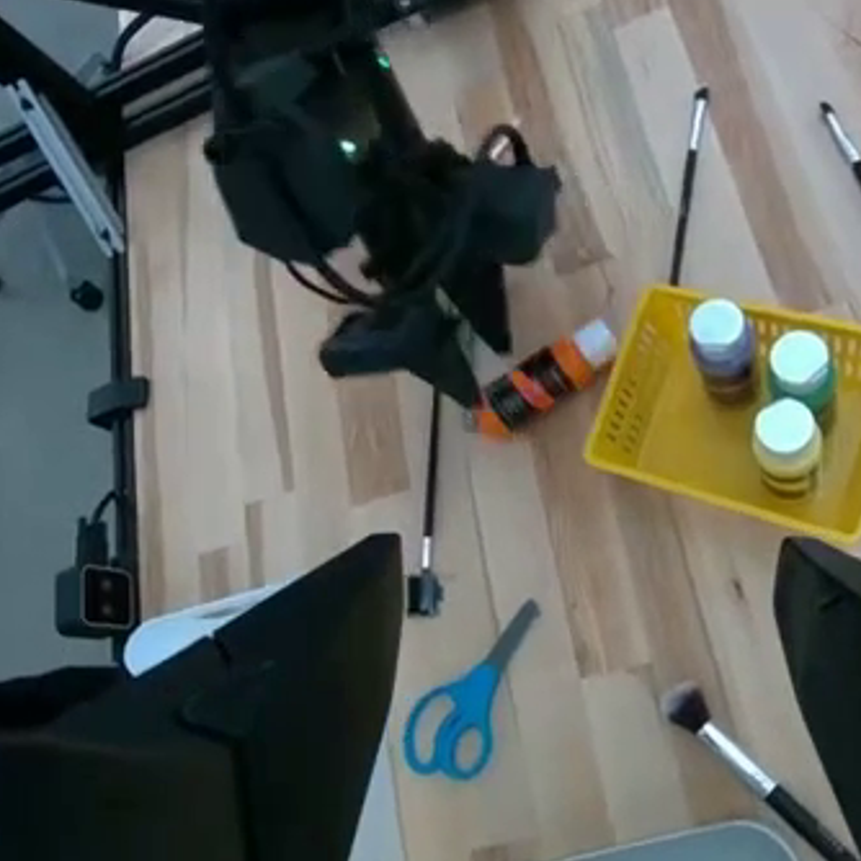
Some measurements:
<question>The gripper should point straight at the dark handle @ (779, 800). How far must it move in each in-plane direction? [millimetres]</question>
<answer>Right: 127mm, down: 278mm</answer>
<question>Sideways move to line up with the white cap @ (802, 346), please. [millimetres]</question>
<answer>Right: 128mm</answer>
<question>Give the sideways, vertical and forward/back distances from the fingertips to the blue scissors @ (470, 692). [millimetres]</question>
<answer>Left: 37mm, down: 274mm, forward: 323mm</answer>
<question>tool tip to the dark-handled brush @ (686, 715), distance please
[millimetres]</question>
<answer>Approx. 387mm</answer>
<question>In the direction the fingers point, how far is the dark handle @ (779, 800) ahead of the jaws? [millimetres]</question>
<answer>Approx. 240mm</answer>
